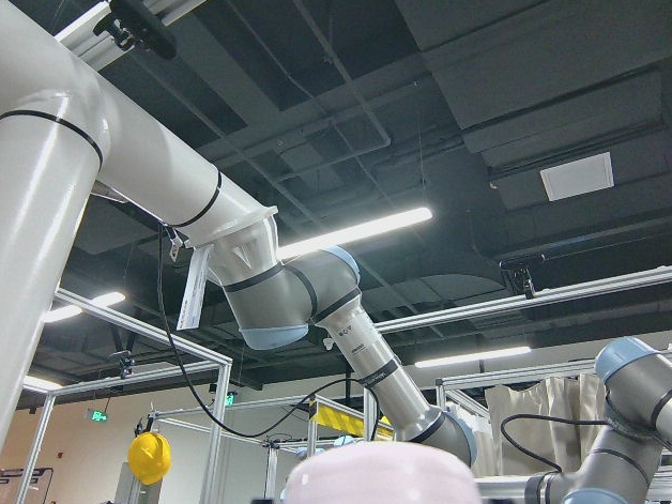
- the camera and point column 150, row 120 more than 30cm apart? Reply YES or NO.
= YES
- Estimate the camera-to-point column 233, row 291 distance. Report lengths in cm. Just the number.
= 85.4
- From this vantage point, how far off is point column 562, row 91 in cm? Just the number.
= 303.7
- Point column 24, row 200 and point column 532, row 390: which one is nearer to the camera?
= point column 24, row 200
